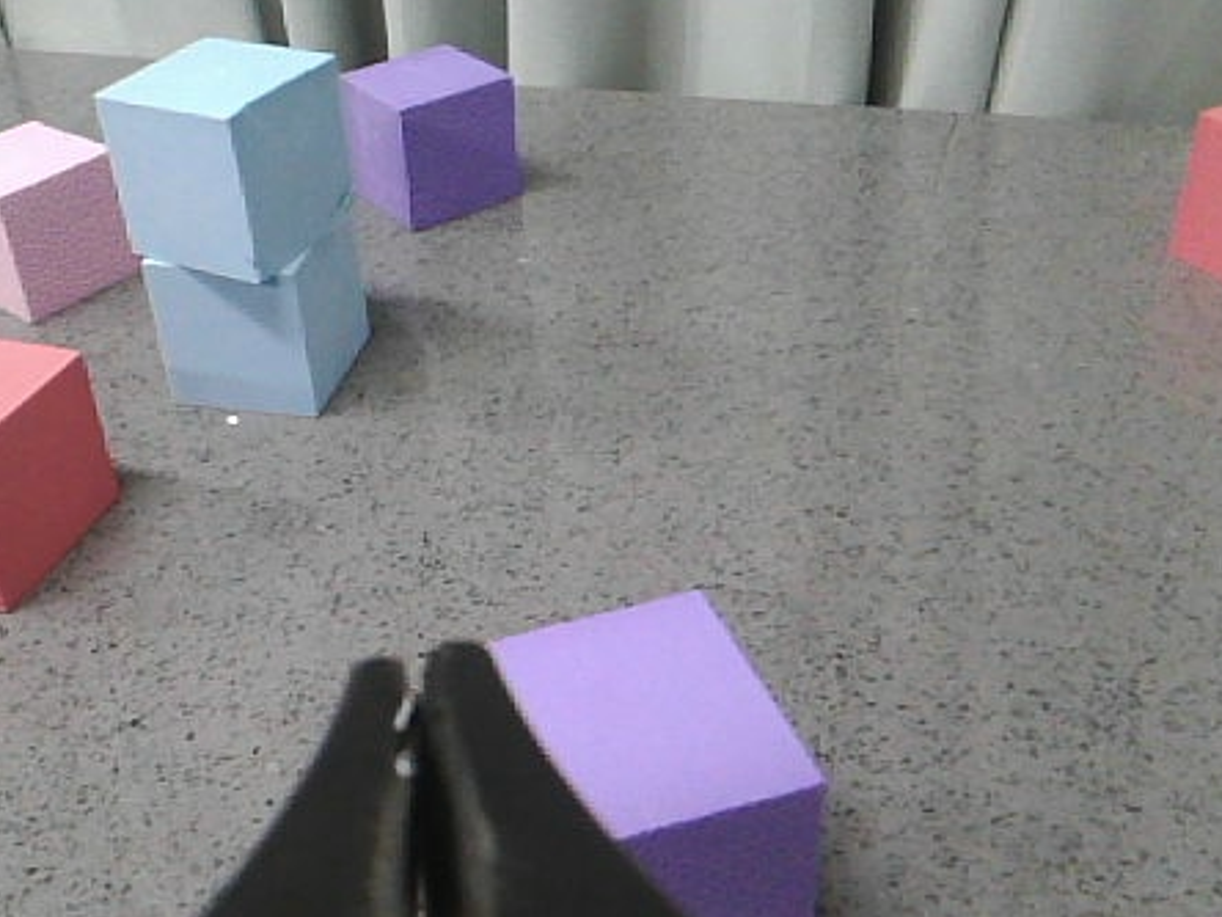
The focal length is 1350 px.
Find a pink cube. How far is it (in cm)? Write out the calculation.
Pixel: (23, 202)
Endpoints: (2, 134), (61, 309)
Apparent span = √((61 − 2)² + (309 − 134)²) = 185 px
True span ≈ 8.3 cm
Distance = focal length × true span / apparent span = 1350 × 8.3 / 185 = 60.6 cm
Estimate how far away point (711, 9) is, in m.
0.722
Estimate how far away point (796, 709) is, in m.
0.362
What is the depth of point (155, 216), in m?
0.472
